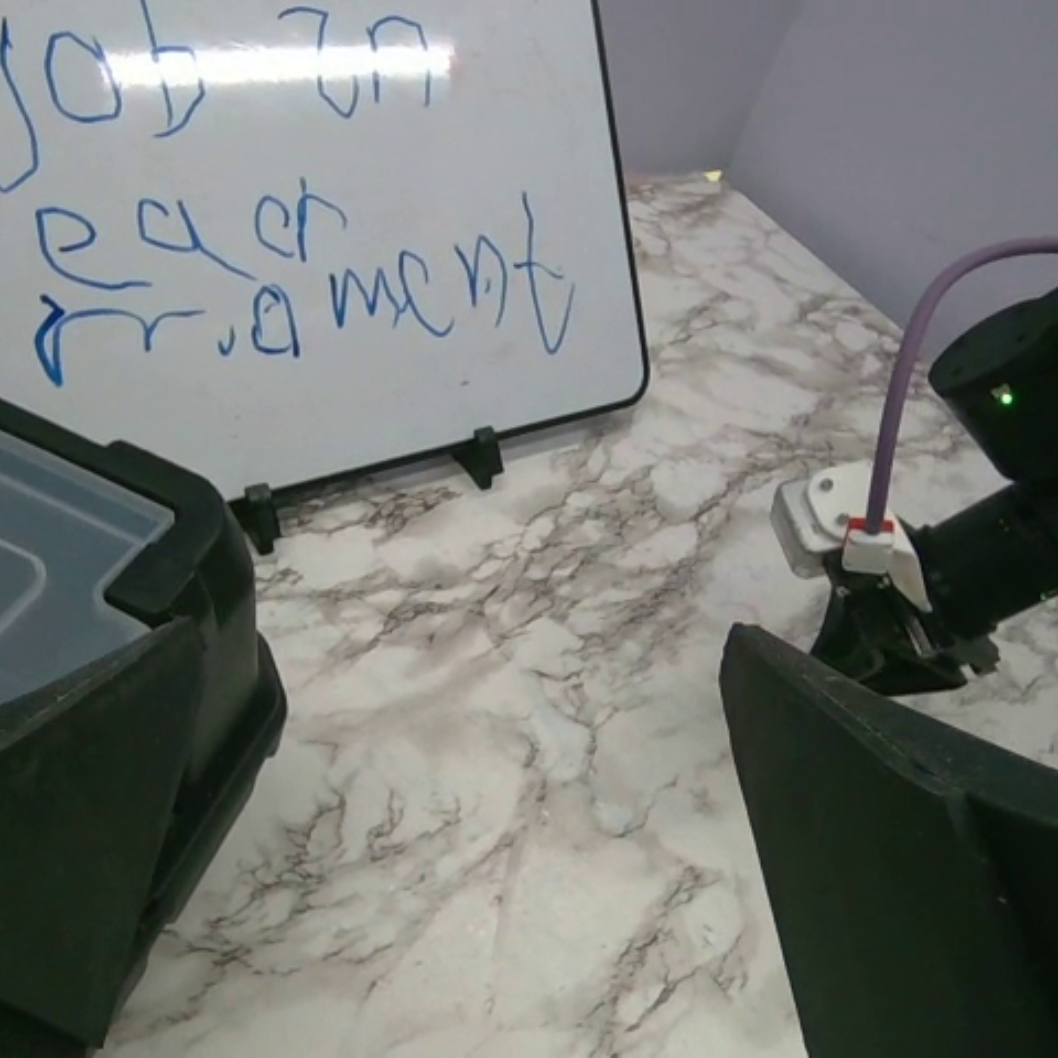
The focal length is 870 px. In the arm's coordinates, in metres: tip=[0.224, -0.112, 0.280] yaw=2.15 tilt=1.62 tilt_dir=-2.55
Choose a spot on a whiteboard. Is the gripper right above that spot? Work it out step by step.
Whiteboard: at (267, 243)
Going straight down, the gripper lands at: (318, 1032)
Offset right in the image: about -0.088 m
Offset up in the image: about 0.348 m
Image right, in the arm's axes = (cos(yaw), sin(yaw)) = (cos(2.15), sin(2.15)) = (-0.547, 0.837)
Image up, in the arm's axes = (-sin(yaw), cos(yaw)) = (-0.837, -0.547)
Move = offset right * image right + offset up * image up = -0.088 * (-0.547, 0.837) + 0.348 * (-0.837, -0.547) = (-0.243, -0.264) m
New position = tip + move = (0.224, -0.112) + (-0.243, -0.264) = (-0.019, -0.376) m
Length of the move = sqrt((-0.243)^2 + (-0.264)^2) = 0.359 m
Lined up (within 0.02 m)? 0.359 >= 0.02, so no
